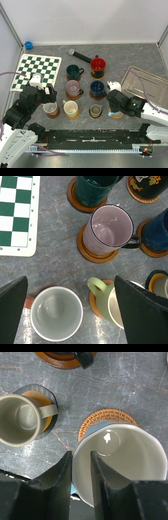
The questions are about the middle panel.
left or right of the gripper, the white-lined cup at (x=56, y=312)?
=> left
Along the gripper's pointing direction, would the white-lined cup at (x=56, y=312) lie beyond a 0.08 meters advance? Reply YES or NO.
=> NO
